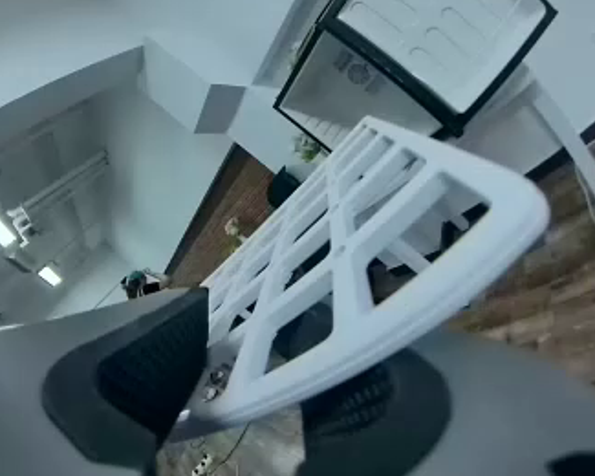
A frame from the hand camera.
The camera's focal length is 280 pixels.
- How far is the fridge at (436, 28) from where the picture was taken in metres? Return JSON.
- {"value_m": 0.49}
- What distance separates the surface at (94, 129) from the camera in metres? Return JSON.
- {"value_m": 2.26}
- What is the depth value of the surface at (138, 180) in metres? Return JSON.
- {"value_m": 2.51}
